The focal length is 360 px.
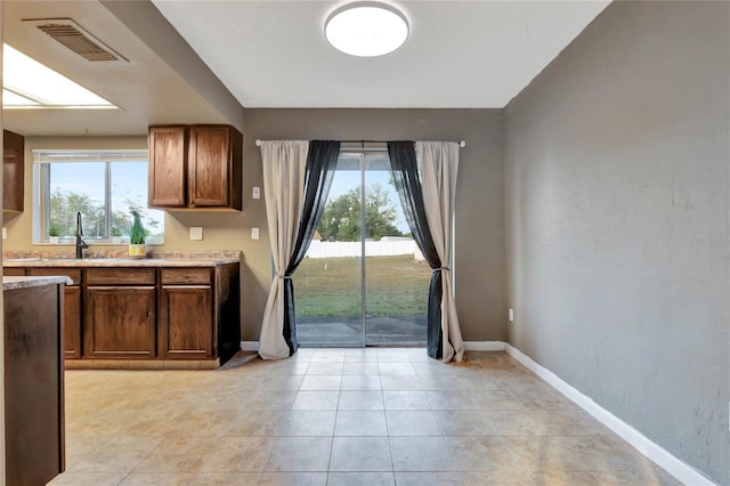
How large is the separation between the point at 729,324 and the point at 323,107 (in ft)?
11.0

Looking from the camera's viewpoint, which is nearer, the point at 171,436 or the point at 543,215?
the point at 171,436

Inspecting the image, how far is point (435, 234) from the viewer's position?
351 centimetres

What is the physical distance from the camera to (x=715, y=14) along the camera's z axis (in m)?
1.49

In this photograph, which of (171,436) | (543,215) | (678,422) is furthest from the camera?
(543,215)

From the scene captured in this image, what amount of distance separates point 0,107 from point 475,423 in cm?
254

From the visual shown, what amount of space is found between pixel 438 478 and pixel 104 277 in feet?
9.96

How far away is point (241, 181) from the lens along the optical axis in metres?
3.62

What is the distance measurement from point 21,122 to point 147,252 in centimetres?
160

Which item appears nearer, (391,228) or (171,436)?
(171,436)

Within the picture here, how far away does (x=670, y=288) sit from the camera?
67.4 inches

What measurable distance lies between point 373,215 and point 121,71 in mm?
2343

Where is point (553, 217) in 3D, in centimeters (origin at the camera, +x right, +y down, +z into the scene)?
(143, -19, 271)

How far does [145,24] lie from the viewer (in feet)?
6.56

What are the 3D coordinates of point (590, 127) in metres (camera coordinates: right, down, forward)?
(1.43, -0.74, 2.28)

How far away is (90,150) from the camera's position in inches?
147

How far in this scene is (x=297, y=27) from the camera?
2.29 meters

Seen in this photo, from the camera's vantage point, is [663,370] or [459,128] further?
[459,128]

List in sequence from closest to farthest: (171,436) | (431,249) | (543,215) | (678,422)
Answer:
(678,422)
(171,436)
(543,215)
(431,249)

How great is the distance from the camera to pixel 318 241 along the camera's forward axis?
147 inches

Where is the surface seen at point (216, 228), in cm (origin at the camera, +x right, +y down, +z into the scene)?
(-153, -15, 367)

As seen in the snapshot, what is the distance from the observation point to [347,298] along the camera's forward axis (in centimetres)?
377

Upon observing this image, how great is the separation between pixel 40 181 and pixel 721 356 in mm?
5507
